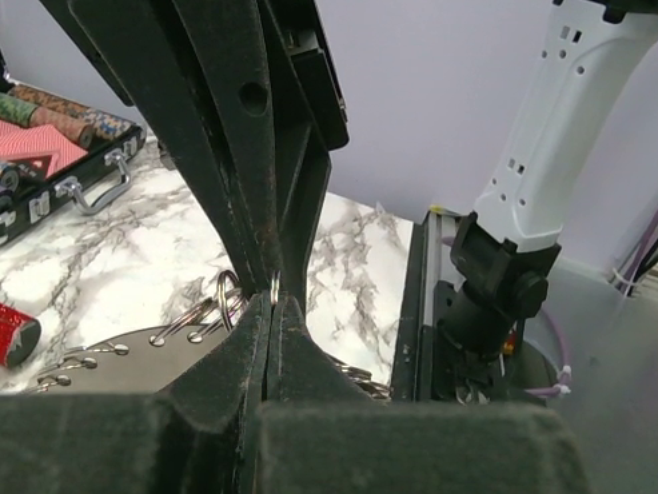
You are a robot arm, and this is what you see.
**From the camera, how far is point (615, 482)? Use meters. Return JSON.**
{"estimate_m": 0.463}

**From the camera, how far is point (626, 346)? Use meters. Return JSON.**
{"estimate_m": 0.657}

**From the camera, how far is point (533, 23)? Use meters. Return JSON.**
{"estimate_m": 0.673}

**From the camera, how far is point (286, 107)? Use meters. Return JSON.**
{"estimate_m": 0.180}

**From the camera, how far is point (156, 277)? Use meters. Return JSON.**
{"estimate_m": 0.507}

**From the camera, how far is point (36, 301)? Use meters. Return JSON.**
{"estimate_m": 0.435}

